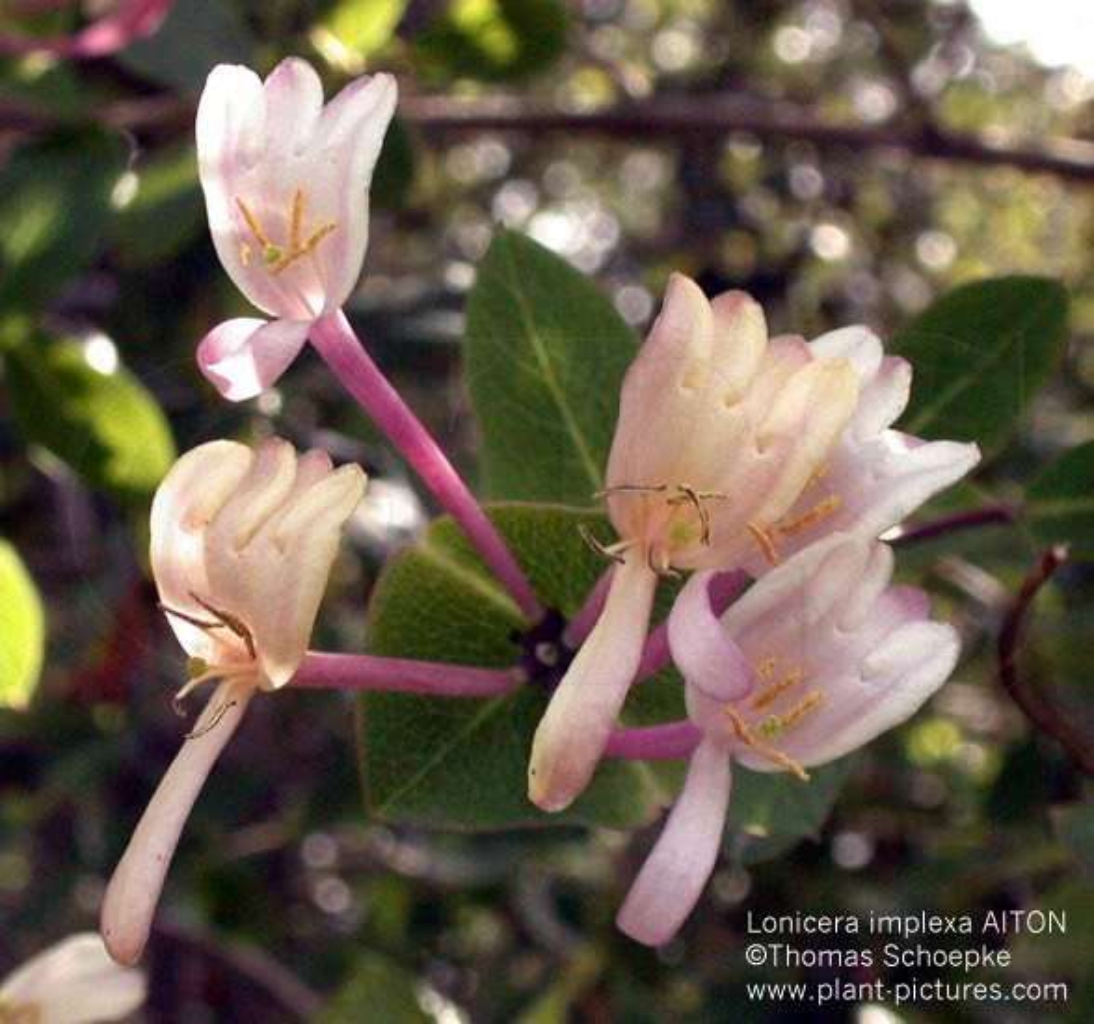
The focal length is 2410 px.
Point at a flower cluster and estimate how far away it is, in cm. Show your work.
Location: (670, 507)
Endpoints: (201, 365), (953, 663)
Span in pixels = √((953 − 201)² + (663 − 365)²) = 809 px
Physical span ≈ 4.9 cm
Depth = focal length × physical span ÷ span in pixels = 2410 × 4.9 ÷ 809 = 14.6 cm
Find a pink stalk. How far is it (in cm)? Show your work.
Location: (417, 451)
Endpoints: (320, 317), (540, 615)
Span in pixels = √((540 − 320)² + (615 − 317)²) = 370 px
Physical span ≈ 2.4 cm
Depth = focal length × physical span ÷ span in pixels = 2410 × 2.4 ÷ 370 = 15.6 cm
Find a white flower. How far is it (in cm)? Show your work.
Location: (229, 619)
Endpoints: (121, 961), (285, 444)
Span in pixels = √((285 − 121)² + (961 − 444)²) = 542 px
Physical span ≈ 3.3 cm
Depth = focal length × physical span ÷ span in pixels = 2410 × 3.3 ÷ 542 = 14.7 cm
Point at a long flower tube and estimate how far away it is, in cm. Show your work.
Location: (313, 259)
Endpoints: (235, 69), (531, 617)
Span in pixels = √((531 − 235)² + (617 − 69)²) = 623 px
Physical span ≈ 4.0 cm
Depth = focal length × physical span ÷ span in pixels = 2410 × 4.0 ÷ 623 = 15.5 cm
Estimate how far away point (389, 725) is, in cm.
16.5
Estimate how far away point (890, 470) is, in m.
0.145
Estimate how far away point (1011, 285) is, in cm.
18.5
